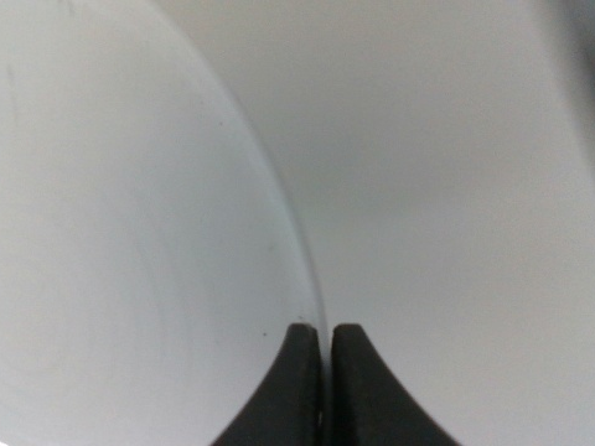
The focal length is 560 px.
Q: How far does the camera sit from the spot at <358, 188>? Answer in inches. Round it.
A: 9
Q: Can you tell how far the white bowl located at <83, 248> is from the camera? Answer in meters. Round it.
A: 0.14
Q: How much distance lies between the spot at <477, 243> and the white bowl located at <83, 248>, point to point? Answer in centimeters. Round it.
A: 15
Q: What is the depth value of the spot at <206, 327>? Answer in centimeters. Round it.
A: 14
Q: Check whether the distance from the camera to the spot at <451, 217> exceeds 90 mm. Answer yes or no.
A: yes
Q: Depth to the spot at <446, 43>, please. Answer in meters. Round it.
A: 0.22
